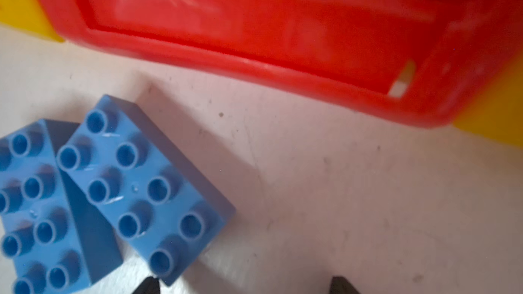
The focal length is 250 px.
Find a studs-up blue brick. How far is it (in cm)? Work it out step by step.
Location: (58, 241)
Opposite edges: (19, 130), (72, 291)
Span in the image = sqrt((72 - 19)^2 + (291 - 130)^2) = 169 px
Actual span ≈ 6.2 cm
Distance from the camera = focal length * actual span / span in the image = 250 * 6.2 / 169 = 9.2 cm
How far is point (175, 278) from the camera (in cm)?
8.9
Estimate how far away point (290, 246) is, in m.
0.102
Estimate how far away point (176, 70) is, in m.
0.111
